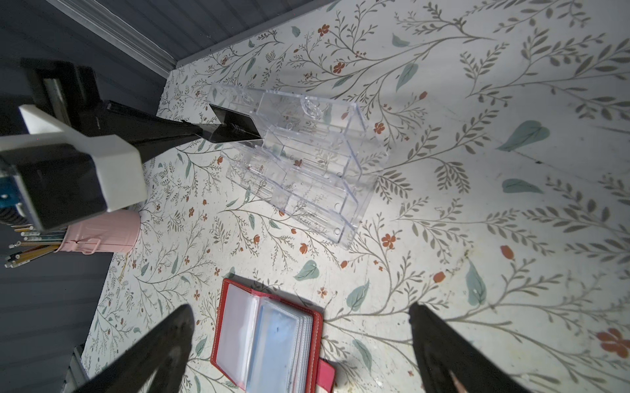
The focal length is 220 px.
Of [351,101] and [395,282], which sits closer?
[395,282]

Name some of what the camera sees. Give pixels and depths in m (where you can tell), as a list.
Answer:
- clear acrylic organizer (306, 170)
- card holder (235, 327): 0.283 m
- bluish credit card (272, 336): 0.245 m

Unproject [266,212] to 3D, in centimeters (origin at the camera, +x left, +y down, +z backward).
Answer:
(5.4, 2.5, -30.9)

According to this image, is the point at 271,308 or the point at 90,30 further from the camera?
the point at 90,30

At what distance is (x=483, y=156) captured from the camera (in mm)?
189

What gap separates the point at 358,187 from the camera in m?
0.242

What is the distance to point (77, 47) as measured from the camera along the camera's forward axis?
50.5 centimetres

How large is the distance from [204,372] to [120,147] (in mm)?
323

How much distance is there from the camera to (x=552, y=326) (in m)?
0.148

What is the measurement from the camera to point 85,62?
51.7 cm

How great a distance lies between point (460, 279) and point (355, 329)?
4.04 inches

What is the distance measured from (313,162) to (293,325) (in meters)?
0.176

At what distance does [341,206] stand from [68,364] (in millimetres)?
787

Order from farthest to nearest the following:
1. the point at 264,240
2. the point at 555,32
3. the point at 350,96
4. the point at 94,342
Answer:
the point at 94,342 > the point at 264,240 > the point at 350,96 > the point at 555,32

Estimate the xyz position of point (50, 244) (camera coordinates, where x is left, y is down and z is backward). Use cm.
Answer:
(44.8, 8.4, -38.6)

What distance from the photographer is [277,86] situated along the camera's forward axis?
1.157ft

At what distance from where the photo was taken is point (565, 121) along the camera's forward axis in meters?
0.166

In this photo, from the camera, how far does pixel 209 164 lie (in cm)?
40.6
